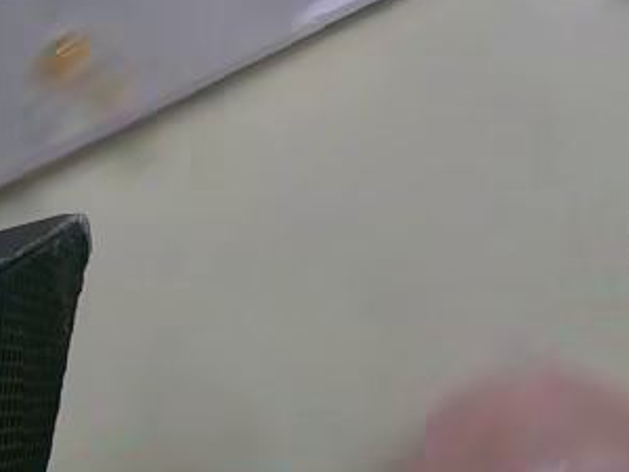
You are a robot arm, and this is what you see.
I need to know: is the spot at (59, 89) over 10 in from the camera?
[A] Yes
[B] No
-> [B]
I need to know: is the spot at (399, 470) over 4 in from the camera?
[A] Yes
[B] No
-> [A]
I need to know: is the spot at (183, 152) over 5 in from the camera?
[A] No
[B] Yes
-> [B]
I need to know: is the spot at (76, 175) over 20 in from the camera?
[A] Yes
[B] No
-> [B]
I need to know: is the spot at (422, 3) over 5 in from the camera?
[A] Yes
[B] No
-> [A]
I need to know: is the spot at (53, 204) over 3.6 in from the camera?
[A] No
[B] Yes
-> [B]
